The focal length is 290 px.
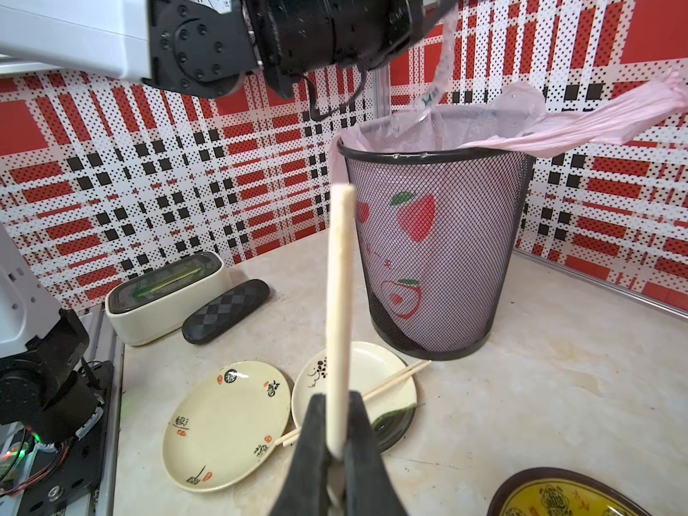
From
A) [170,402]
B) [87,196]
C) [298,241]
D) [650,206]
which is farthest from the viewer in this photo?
[298,241]

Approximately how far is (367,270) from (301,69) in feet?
0.82

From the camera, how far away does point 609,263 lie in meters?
0.54

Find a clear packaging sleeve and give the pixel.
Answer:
(437, 84)

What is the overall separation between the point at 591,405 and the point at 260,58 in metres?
0.48

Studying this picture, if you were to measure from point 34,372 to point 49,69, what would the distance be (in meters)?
0.46

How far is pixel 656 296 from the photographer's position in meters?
0.50

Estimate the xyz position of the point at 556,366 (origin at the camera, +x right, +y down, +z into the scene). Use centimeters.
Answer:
(27.5, 13.1, 38.7)

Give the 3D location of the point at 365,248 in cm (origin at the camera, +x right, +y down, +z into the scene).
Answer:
(2.9, -1.2, 39.6)

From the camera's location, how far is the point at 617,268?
533 mm

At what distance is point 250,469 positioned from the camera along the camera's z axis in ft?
0.99

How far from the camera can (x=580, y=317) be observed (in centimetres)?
45.3

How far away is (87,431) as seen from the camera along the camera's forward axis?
35.1cm

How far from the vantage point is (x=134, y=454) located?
33.9cm

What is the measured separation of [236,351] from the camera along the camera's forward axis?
460 mm

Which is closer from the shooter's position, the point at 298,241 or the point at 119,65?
the point at 119,65

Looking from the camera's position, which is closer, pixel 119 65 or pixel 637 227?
pixel 119 65

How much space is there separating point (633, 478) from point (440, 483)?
0.573ft

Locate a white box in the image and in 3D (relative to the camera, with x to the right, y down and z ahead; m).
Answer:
(166, 294), at (-0.309, 0.059, 0.489)
